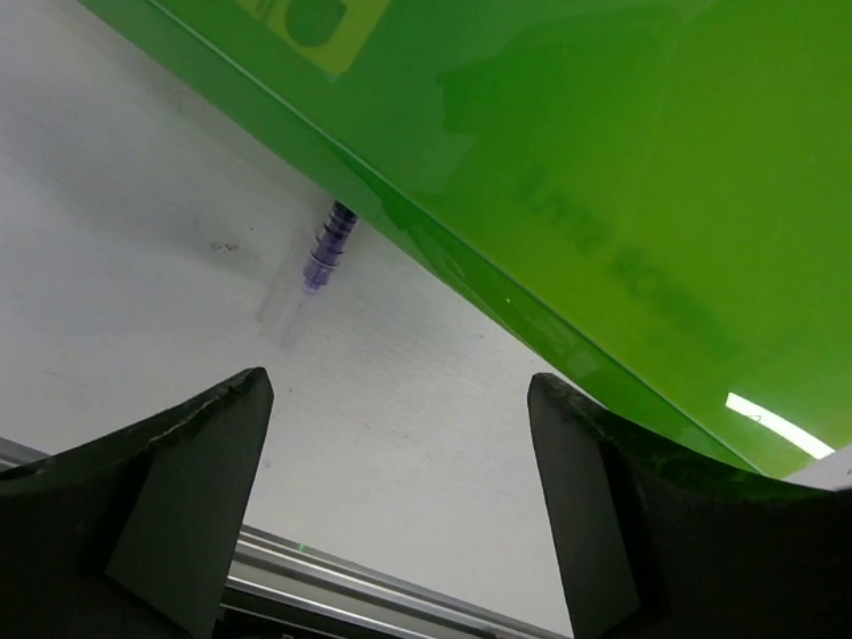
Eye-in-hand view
> Along the approach vector, what's the offset from the TCP to the purple grip near [320, 260], in inches? Just the number.
1.6
> Tell me whether the purple grip near [320, 260] is left or right of the end effector.
left
